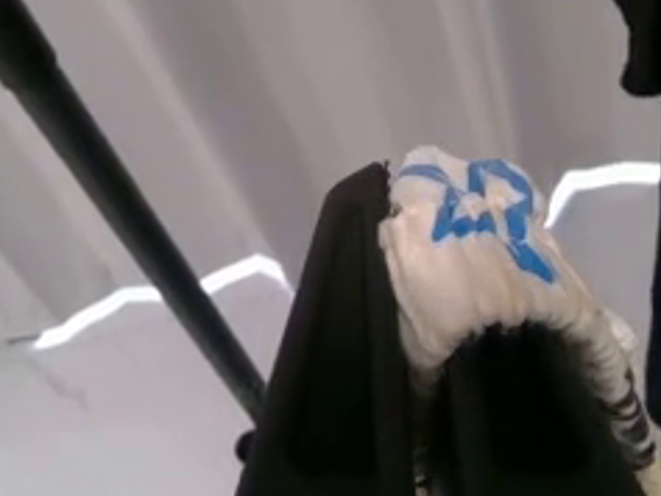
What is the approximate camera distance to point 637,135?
150.4 centimetres

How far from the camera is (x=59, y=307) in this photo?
1.671 metres

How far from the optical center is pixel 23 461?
5.081 ft

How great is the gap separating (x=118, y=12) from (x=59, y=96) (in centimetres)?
87.1

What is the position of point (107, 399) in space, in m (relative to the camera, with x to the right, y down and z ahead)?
(-0.387, 0.263, 1.574)

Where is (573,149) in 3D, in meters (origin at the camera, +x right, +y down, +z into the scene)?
(0.406, -0.166, 1.513)

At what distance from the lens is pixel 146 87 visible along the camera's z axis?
1279 millimetres

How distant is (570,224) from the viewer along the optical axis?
1.523m

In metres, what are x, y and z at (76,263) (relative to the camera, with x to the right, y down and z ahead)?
(-0.452, 0.027, 1.611)

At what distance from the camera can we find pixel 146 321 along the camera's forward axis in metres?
1.640

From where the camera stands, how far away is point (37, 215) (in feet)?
4.931

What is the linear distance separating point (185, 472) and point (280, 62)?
666mm

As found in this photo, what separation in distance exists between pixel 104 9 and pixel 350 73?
1.191 feet

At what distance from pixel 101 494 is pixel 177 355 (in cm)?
26.1

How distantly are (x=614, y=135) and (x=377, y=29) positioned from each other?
491 millimetres

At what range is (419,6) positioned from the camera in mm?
1234

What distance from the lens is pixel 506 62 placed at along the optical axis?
1.301 meters
